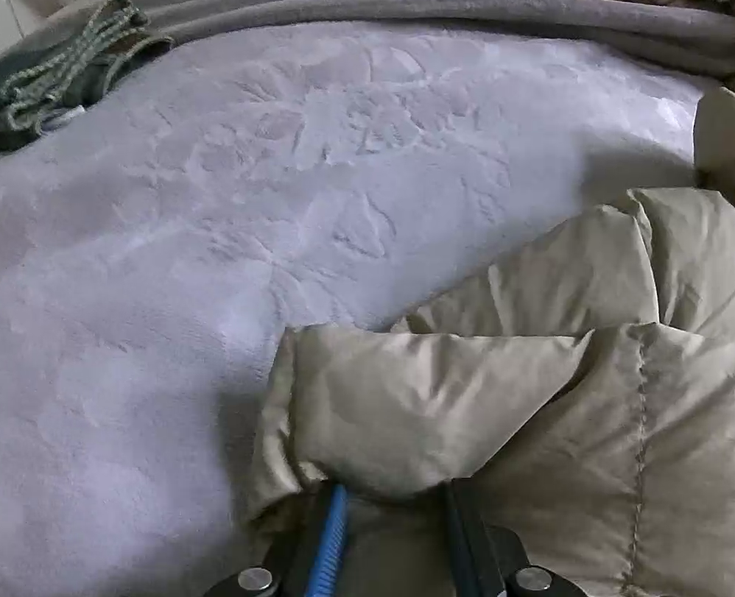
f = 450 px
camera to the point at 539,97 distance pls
25.7cm
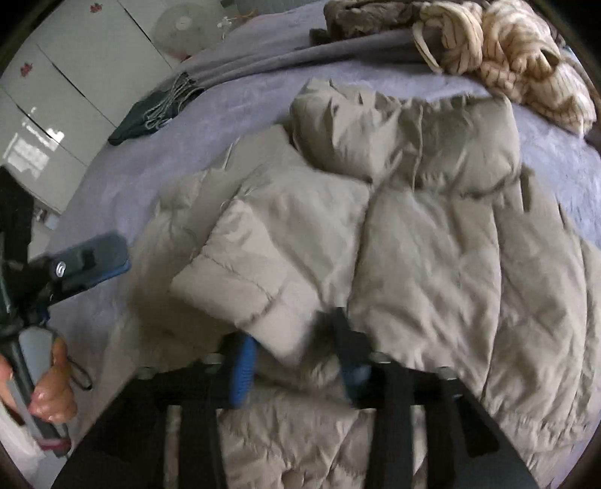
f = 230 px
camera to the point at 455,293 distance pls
11.2cm
